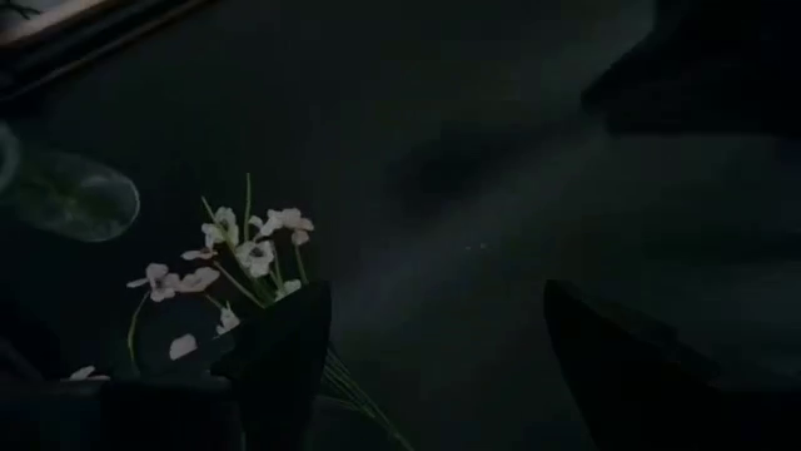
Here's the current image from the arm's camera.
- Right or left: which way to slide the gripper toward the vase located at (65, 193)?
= left
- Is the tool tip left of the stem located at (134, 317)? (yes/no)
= No.
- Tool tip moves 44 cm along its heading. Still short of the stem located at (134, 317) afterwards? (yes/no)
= No.
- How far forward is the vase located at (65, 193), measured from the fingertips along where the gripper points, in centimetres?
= 14.6
